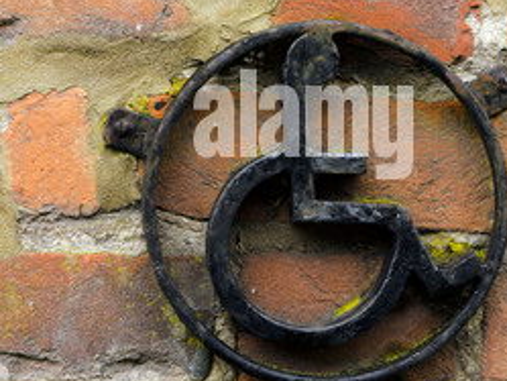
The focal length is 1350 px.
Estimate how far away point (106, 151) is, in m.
0.692
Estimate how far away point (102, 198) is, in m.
0.694
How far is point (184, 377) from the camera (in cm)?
69.6
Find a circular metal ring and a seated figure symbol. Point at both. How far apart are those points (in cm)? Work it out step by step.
Circular metal ring: at (416, 351), depth ≈ 66.8 cm
Seated figure symbol: at (310, 208), depth ≈ 65.3 cm
Offset across the image ≈ 8.9 cm
Depth offset = 66.8 - 65.3 = 1.5 cm
Distance = sqrt(offset across the image^2 + depth offset^2) = sqrt(8.9^2 + 1.5^2) = 9.0 cm
